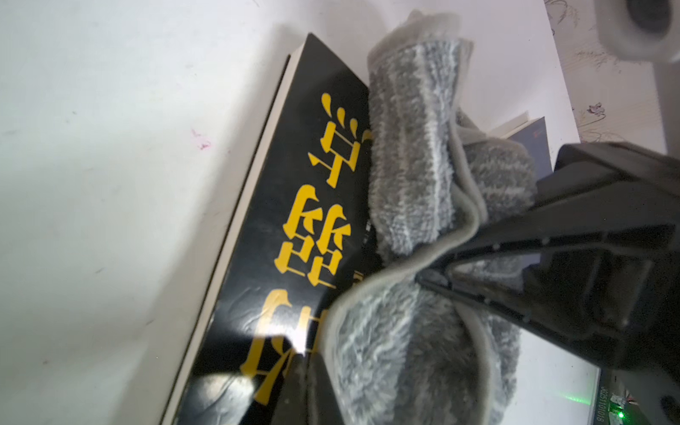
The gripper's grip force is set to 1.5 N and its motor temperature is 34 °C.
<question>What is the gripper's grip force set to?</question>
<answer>The gripper's grip force is set to 1.5 N.</answer>
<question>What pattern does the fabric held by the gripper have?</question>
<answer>It has lighter and darker grey stripes.</answer>
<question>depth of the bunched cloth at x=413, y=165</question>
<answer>11.2 centimetres</answer>
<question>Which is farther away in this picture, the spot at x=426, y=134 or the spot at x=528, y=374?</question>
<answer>the spot at x=528, y=374</answer>
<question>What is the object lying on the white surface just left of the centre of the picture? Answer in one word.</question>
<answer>Book</answer>
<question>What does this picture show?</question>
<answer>A black gripper holds a bunched grey cloth over a black book with yellow characters on a white surface.</answer>
